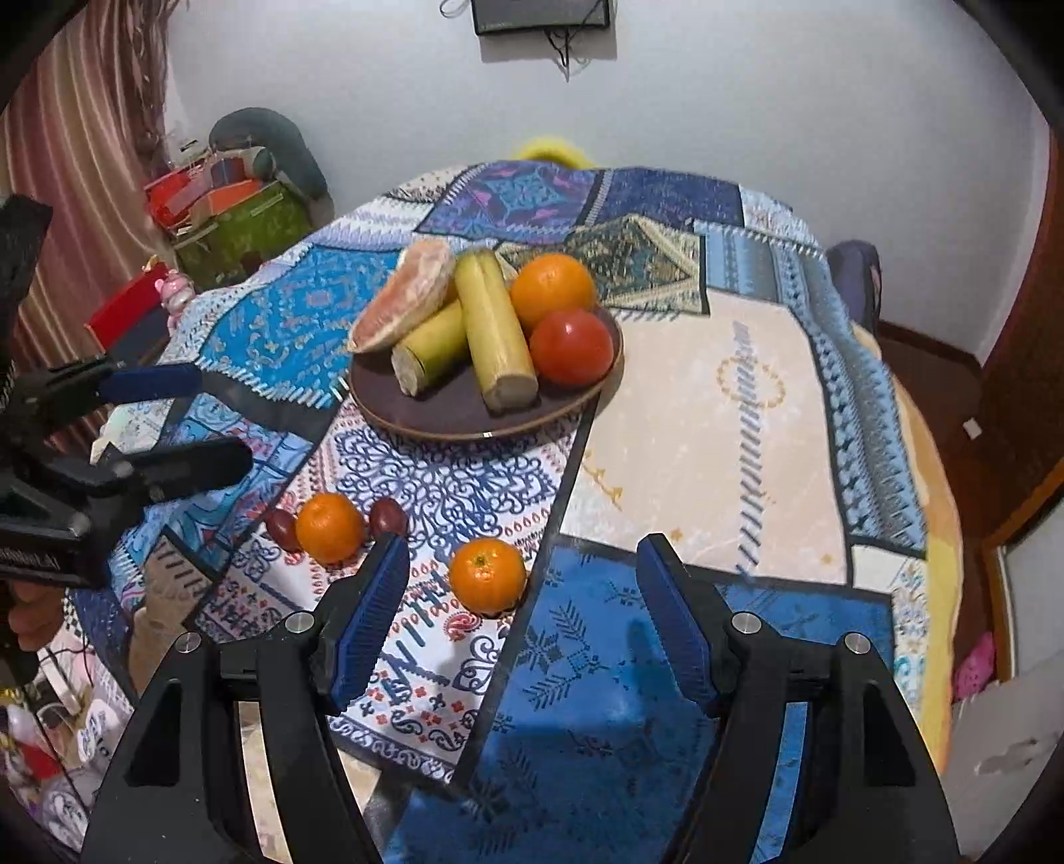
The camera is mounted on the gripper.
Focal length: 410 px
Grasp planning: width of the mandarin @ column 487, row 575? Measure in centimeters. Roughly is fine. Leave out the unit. 3
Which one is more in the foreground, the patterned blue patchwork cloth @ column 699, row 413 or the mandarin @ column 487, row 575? mandarin
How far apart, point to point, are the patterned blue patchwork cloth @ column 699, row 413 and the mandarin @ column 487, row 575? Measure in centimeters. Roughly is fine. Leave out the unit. 17
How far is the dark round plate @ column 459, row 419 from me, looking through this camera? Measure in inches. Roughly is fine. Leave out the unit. 10
